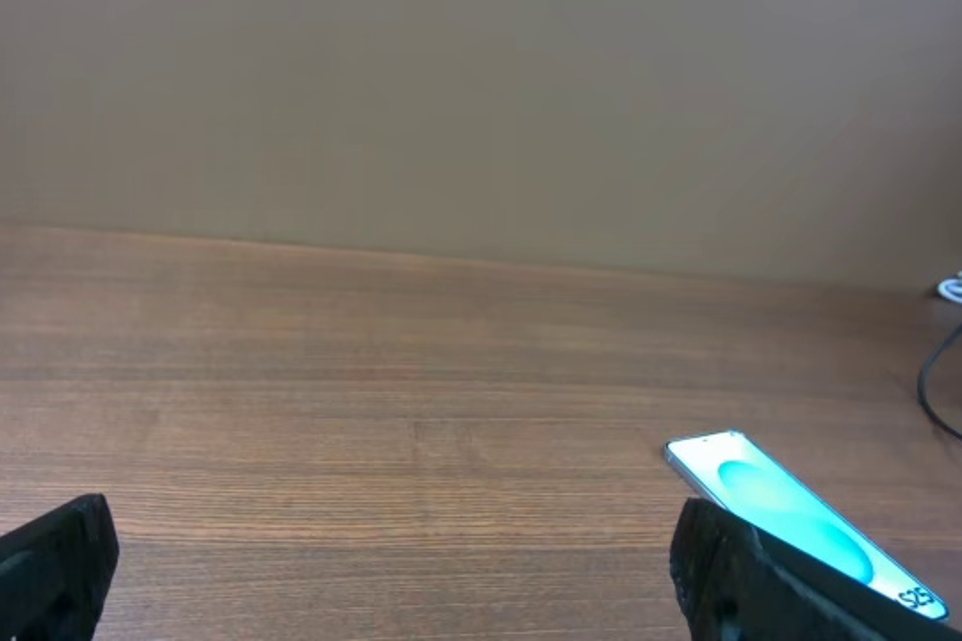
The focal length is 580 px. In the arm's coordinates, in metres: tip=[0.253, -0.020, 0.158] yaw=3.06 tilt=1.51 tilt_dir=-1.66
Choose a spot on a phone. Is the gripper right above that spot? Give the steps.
Phone: pixel (788, 508)
Going straight down, the gripper lands: below the image
Offset right in the image ≈ 0.260 m
Offset up in the image ≈ 0.182 m
Image right, in the arm's axes = (cos(yaw), sin(yaw)) = (cos(3.06), sin(3.06)) = (-0.997, 0.082)
Image up, in the arm's axes = (-sin(yaw), cos(yaw)) = (-0.082, -0.997)
Move = offset right × image right + offset up × image up = 0.260 × (-0.997, 0.082) + 0.182 × (-0.082, -0.997) = (-0.274, -0.160) m
New position = tip + move = (0.253, -0.020) + (-0.274, -0.160) = (-0.021, -0.180) m
Length of the move = √((-0.274)² + (-0.160)²) = 0.317 m
Lined up (within 0.02 m)? 0.317 ≥ 0.02, so no
